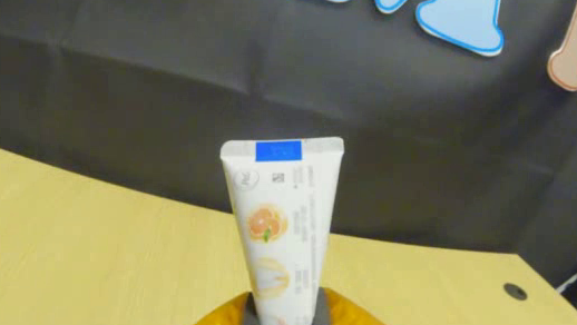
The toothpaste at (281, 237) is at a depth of 3.9 inches.
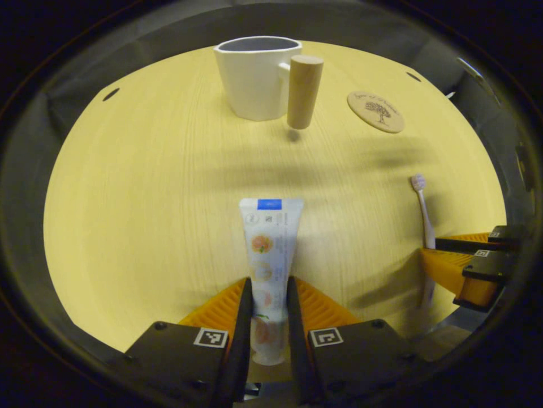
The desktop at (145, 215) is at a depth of 5.8 inches.
